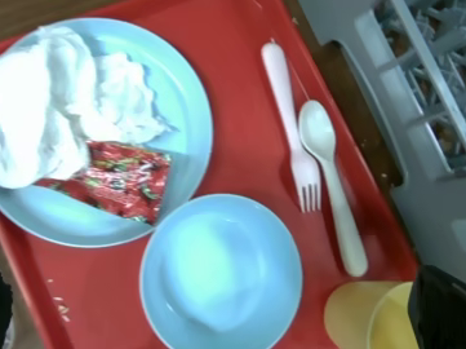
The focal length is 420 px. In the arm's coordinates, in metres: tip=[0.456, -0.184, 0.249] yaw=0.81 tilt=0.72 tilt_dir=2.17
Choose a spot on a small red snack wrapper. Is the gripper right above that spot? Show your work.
Small red snack wrapper: pixel (121, 182)
Going straight down, the gripper lands at: (153, 255)
Gap right in the image ≈ -0.025 m
Gap up in the image ≈ 0.054 m
Image right, in the arm's axes = (cos(yaw), sin(yaw)) = (cos(0.81), sin(0.81)) = (0.689, 0.724)
Image up, in the arm's axes = (-sin(yaw), cos(yaw)) = (-0.724, 0.689)
Move = gap right × image right + gap up × image up = -0.025 × (0.689, 0.724) + 0.054 × (-0.724, 0.689) = (-0.056, 0.019) m
Goal = tip + move = (0.456, -0.184) + (-0.056, 0.019) = (0.400, -0.165) m
Distance to move = √((-0.056)² + 0.019²) = 0.059 m
Lined up (within 0.02 m)? 0.059 ≥ 0.02, so no
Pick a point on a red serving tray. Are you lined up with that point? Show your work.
Red serving tray: pixel (218, 13)
Going straight down, the gripper lands at: (153, 255)
Gap right in the image ≈ 0.053 m
Gap up in the image ≈ 0.217 m
Image right, in the arm's axes = (cos(yaw), sin(yaw)) = (cos(0.81), sin(0.81)) = (0.689, 0.724)
Image up, in the arm's axes = (-sin(yaw), cos(yaw)) = (-0.724, 0.689)
Move = gap right × image right + gap up × image up = 0.053 × (0.689, 0.724) + 0.217 × (-0.724, 0.689) = (-0.121, 0.188) m
Goal = tip + move = (0.456, -0.184) + (-0.121, 0.188) = (0.335, 0.004) m
Distance to move = √((-0.121)² + 0.188²) = 0.224 m
Lined up (within 0.02 m)? 0.224 ≥ 0.02, so no
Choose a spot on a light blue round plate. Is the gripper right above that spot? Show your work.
Light blue round plate: pixel (222, 278)
Going straight down, the gripper lands at: (153, 255)
Gap right in the image ≈ 0.060 m
Gap up in the image ≈ -0.019 m
Image right, in the arm's axes = (cos(yaw), sin(yaw)) = (cos(0.81), sin(0.81)) = (0.689, 0.724)
Image up, in the arm's axes = (-sin(yaw), cos(yaw)) = (-0.724, 0.689)
Move = gap right × image right + gap up × image up = 0.060 × (0.689, 0.724) + (-0.019) × (-0.724, 0.689) = (0.055, 0.030) m
Goal = tip + move = (0.456, -0.184) + (0.055, 0.030) = (0.511, -0.154) m
Distance to move = √(0.055² + 0.030²) = 0.063 m
Lined up (within 0.02 m)? 0.063 ≥ 0.02, so no
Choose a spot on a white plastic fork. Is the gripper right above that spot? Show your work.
White plastic fork: pixel (302, 163)
Going straight down, the gripper lands at: (153, 255)
Gap right in the image ≈ 0.128 m
Gap up in the image ≈ 0.077 m
Image right, in the arm's axes = (cos(yaw), sin(yaw)) = (cos(0.81), sin(0.81)) = (0.689, 0.724)
Image up, in the arm's axes = (-sin(yaw), cos(yaw)) = (-0.724, 0.689)
Move = gap right × image right + gap up × image up = 0.128 × (0.689, 0.724) + 0.077 × (-0.724, 0.689) = (0.032, 0.146) m
Goal = tip + move = (0.456, -0.184) + (0.032, 0.146) = (0.488, -0.038) m
Distance to move = √(0.032² + 0.146²) = 0.149 m
Lined up (within 0.02 m)? 0.149 ≥ 0.02, so no
